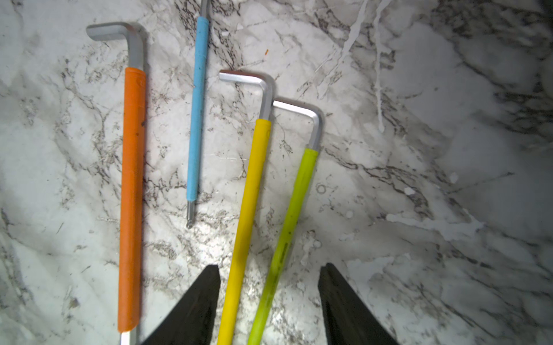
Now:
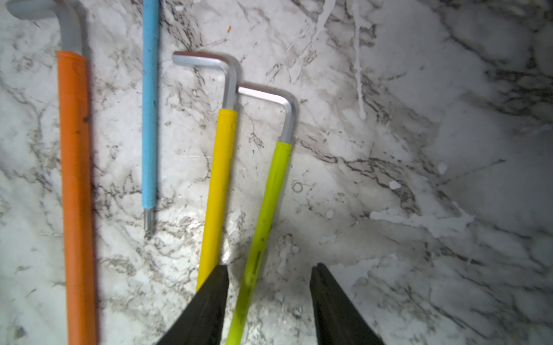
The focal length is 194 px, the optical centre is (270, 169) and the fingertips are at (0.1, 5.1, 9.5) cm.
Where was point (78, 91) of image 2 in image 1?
[139, 100]
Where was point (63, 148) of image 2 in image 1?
[125, 147]
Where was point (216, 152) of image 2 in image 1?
[252, 156]
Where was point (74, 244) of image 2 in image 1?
[128, 229]
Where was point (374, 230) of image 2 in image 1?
[390, 231]
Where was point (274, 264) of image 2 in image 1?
[298, 256]
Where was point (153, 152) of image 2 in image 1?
[198, 153]
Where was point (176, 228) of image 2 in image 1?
[213, 219]
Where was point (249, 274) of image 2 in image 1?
[277, 263]
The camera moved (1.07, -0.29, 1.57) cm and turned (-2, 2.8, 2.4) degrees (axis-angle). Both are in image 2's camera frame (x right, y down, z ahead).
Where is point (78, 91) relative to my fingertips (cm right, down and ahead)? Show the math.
In image 1: (139, 100)
Lens distortion: small
Without the rotation = (139, 100) rotated by (2, -2.8, -2.4) degrees = (120, 96)
Disparity in x = 120 − 78 = 42 px
Pixels from centre = 120 − 270 = -150 px
Depth = (focal length × move right − pixels from centre × move ahead) ÷ disparity = (194 × 1.07 − (-150) × 1.57) ÷ 42 = (207.58 − (-235.5)) ÷ 42 = 443.08 ÷ 42 = 10.5 cm
Right of the camera ≈ -10.4 cm
Down from the camera ≈ -4.0 cm
From the fingertips = (right, down, depth) − fingertips = (-10.4, -4.0, 10.5) − (0.1, 5.1, 9.5) = (-10.5, -9.1, 1.0) cm
Between the fingers? no
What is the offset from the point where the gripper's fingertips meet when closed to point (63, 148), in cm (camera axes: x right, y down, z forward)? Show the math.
In image 1: (125, 147)
Lens distortion: small
Without the rotation = (125, 147) rotated by (2, -2.8, -2.4) degrees = (108, 146)
Disparity in x = 108 − 63 = 45 px
Pixels from centre = 108 − 270 = -162 px
Depth = (focal length × move right − pixels from centre × move ahead) ÷ disparity = (194 × 1.07 − (-162) × 1.57) ÷ 45 = (207.58 − (-254.34)) ÷ 45 = 461.92 ÷ 45 = 10.3 cm
Right of the camera = (x − centre x) × depth ÷ focal length = (63 − 270) × 10.3 ÷ 194 = -11.0 cm
Down from the camera = (y − centre y) × depth ÷ focal length = (148 − 169) × 10.3 ÷ 194 = -1.1 cm
From the fingertips = (right, down, depth) − fingertips = (-11.0, -1.1, 10.3) − (0.1, 5.1, 9.5) = (-11.1, -6.2, 0.8) cm
Between the fingers? no
